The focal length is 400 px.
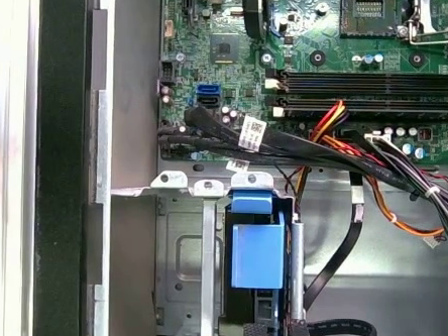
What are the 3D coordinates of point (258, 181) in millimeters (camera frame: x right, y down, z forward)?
(14, 5, 164)

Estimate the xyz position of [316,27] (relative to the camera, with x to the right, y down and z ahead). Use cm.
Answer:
(7.0, -10.7, 30.3)

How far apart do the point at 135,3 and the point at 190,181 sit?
0.132 m

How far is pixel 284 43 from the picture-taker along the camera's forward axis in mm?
305

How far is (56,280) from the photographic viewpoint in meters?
0.154

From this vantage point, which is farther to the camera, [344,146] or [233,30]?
[233,30]

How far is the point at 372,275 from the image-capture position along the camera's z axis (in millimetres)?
310

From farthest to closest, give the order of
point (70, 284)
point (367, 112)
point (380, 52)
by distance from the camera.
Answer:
point (380, 52) > point (367, 112) > point (70, 284)

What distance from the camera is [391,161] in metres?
0.242

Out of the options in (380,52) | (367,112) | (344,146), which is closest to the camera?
(344,146)

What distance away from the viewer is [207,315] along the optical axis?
16.8 centimetres

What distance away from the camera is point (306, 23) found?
0.997 feet

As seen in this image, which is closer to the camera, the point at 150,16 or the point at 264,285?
the point at 264,285

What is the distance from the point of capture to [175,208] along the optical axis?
12.66 inches

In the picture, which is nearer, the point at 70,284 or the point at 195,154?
the point at 70,284

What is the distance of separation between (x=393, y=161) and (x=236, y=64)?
13.7 centimetres

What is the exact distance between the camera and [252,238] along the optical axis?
163 millimetres

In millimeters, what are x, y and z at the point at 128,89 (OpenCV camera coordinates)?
(-57, -47, 247)

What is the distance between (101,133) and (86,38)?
0.120 feet

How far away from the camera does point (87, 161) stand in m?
0.157

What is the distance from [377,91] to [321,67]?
4.6 centimetres

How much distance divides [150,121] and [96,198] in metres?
0.139

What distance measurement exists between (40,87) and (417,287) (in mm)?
297
